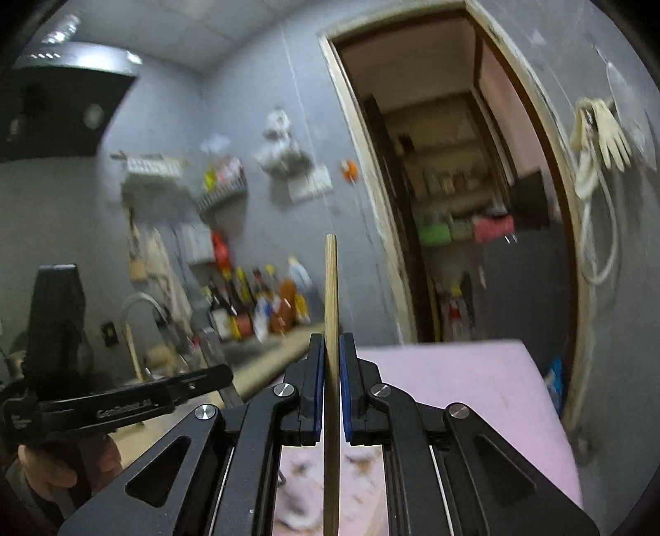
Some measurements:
Range to the spot at pixel 391,303 (centimeters)?
84.6cm

Could you estimate how far the spot at pixel 212,85 is from the camera (centimeters)?
105.8cm

Range to the spot at pixel 312,184 (centimeters)?
89.3cm

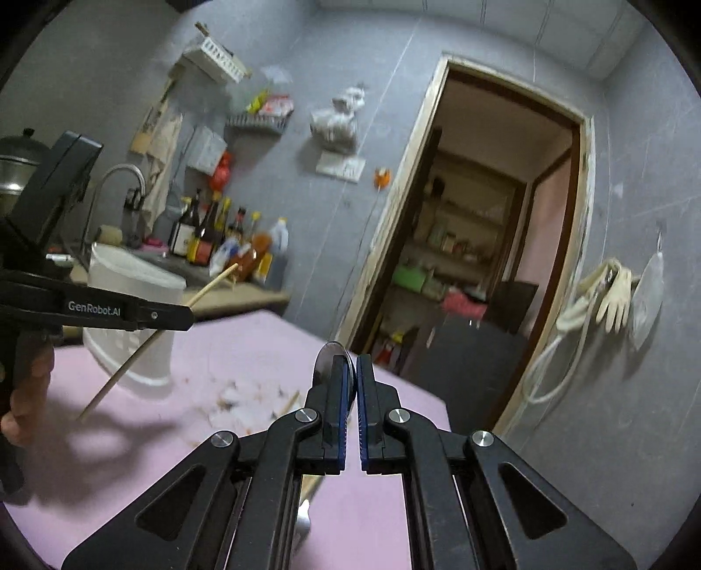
Range to the spot at pixel 161,230 (centimeters)?
83.4cm

Could you estimate how far the spot at pixel 318,414 is from the camera (centimeters)?
8.0cm

Range to the spot at pixel 334,197 (centimeters)?
91.6cm

